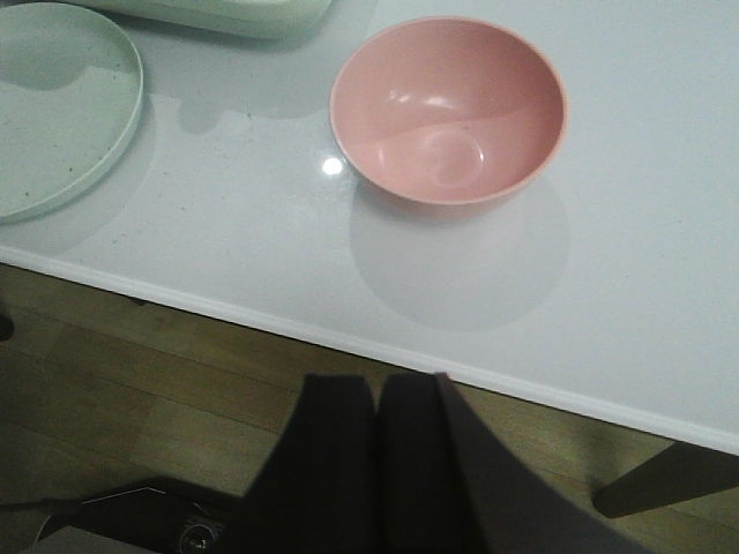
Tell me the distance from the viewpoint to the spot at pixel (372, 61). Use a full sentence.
Seen from the camera, the spot at pixel (372, 61) lies at a depth of 36.0 cm.
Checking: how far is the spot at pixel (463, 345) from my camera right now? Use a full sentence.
Seen from the camera, the spot at pixel (463, 345) lies at a depth of 32.6 cm.
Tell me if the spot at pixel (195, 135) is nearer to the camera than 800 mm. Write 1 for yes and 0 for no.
1
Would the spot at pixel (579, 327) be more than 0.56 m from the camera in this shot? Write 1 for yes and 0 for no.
0
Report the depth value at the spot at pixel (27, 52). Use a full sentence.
The camera sees the spot at pixel (27, 52) at a depth of 42.4 cm.
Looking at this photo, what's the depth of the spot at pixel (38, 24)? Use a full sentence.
The range from the camera to the spot at pixel (38, 24) is 42.7 cm.
